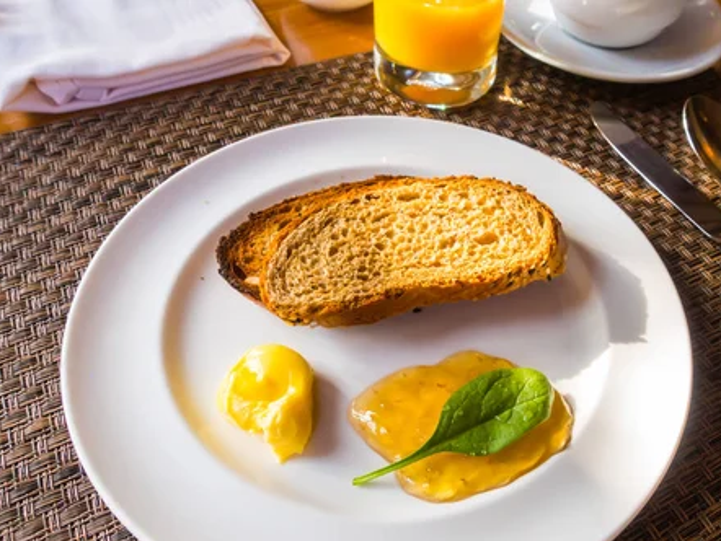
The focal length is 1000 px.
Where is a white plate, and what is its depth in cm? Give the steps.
Pixel: (312, 499)
Edges: (62, 387), (689, 396)
Size in the image = √((689 - 62)² + (396 - 387)²) = 627 px
True size ≈ 25.4 cm
Distance from the camera = focal length · true size / size in the image = 1000 · 25.4 / 627 = 40.5 cm
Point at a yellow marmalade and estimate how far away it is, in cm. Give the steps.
Pixel: (418, 419)
Edges: (351, 408), (563, 448)
Size in the image = √((563 - 351)² + (448 - 408)²) = 216 px
True size ≈ 8.7 cm
Distance from the camera = focal length · true size / size in the image = 1000 · 8.7 / 216 = 40.3 cm
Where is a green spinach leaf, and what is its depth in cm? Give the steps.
Pixel: (483, 416)
Edges: (356, 484), (548, 382)
Size in the image = √((548 - 356)² + (484 - 382)²) = 217 px
True size ≈ 8.5 cm
Distance from the camera = focal length · true size / size in the image = 1000 · 8.5 / 217 = 39.2 cm
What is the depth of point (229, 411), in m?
0.407
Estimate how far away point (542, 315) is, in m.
0.457
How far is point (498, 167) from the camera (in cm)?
50.9
